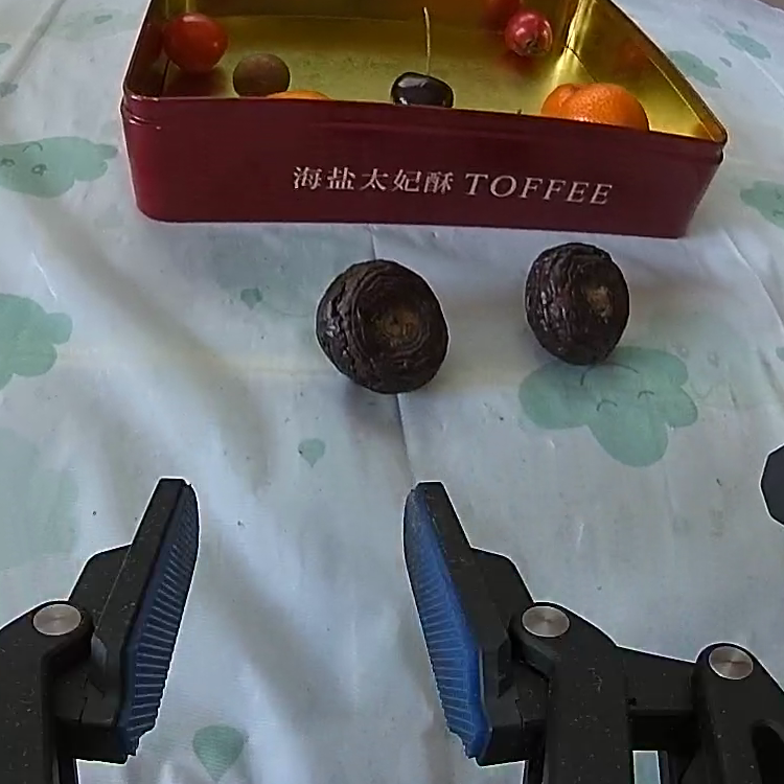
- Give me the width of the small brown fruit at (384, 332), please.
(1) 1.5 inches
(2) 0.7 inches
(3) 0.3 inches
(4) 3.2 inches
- 1
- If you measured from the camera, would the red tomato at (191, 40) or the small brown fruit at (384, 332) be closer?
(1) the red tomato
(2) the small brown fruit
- 2
